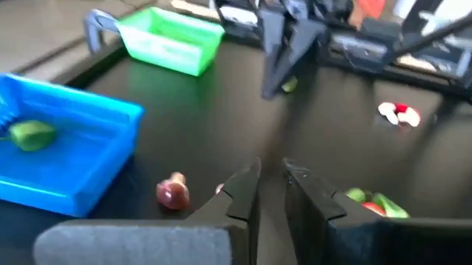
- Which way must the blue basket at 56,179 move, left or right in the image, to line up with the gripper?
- right
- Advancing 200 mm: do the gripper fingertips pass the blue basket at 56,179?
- yes
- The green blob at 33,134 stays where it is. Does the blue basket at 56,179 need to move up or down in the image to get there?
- up
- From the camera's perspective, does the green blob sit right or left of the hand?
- left
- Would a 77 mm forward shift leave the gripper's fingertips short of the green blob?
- yes
